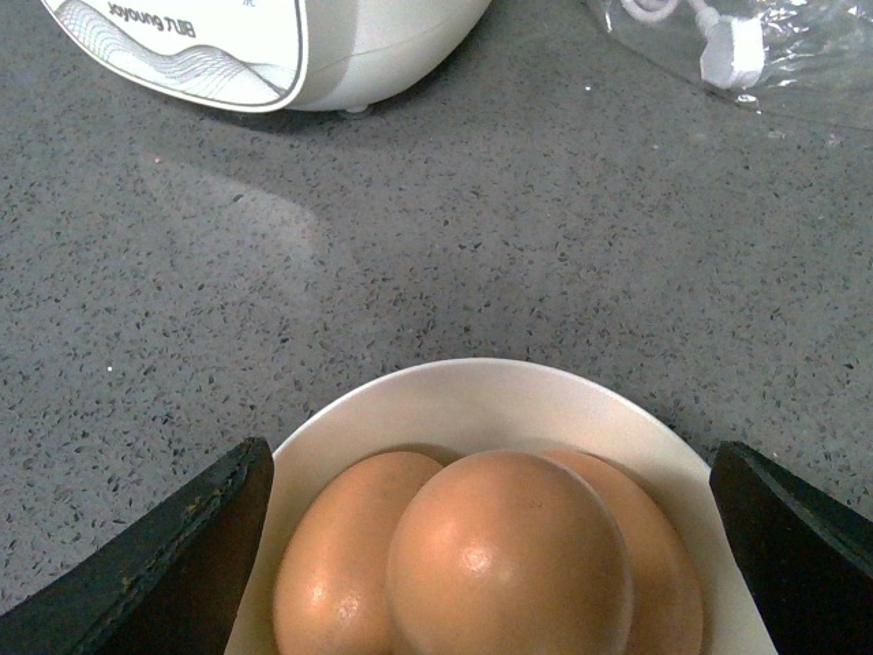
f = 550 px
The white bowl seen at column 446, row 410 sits 39 millimetres from the gripper's fingertips.
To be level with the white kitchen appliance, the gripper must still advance 168 millimetres.
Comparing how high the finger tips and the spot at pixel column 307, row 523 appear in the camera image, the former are higher.
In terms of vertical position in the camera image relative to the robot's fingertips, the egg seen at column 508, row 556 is further down.
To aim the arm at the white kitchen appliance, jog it 88 millimetres to the left and 58 millimetres up.
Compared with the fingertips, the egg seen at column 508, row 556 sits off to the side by 2 millimetres to the right.
